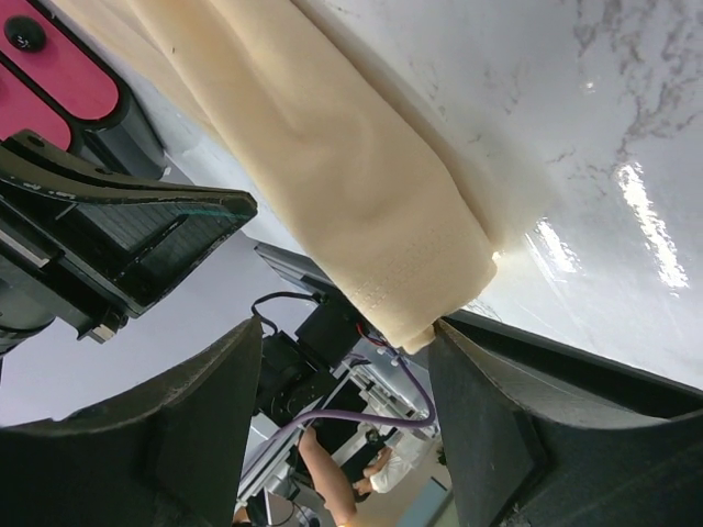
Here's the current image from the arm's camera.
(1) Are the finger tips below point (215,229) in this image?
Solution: Yes.
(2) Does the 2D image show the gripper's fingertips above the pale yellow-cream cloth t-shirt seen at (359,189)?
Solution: No.
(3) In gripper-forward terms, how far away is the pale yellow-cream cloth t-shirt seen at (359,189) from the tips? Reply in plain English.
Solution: The pale yellow-cream cloth t-shirt seen at (359,189) lies ahead of the gripper tips, along the gripper axis, by 0.036 m.
